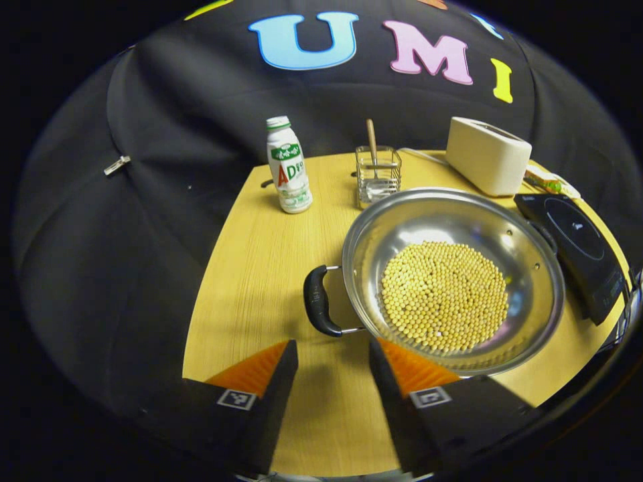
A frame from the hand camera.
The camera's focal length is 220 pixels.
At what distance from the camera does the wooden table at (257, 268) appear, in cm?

29.7 cm.

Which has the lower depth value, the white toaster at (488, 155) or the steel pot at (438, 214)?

The steel pot.

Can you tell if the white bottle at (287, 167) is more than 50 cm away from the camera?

No.

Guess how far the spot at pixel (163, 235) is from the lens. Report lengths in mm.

574 mm.

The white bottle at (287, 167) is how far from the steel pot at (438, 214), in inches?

9.5 in.

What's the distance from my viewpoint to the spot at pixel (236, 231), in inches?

14.6 in.

